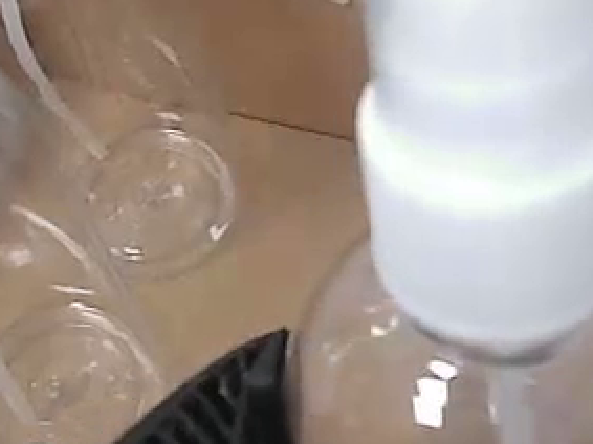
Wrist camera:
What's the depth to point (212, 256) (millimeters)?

282mm.

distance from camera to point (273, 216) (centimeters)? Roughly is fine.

29cm.

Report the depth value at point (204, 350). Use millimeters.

267mm.

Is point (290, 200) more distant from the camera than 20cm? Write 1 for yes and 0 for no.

1

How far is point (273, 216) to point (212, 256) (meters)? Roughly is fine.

0.02m.

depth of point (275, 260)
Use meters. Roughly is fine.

0.28m.

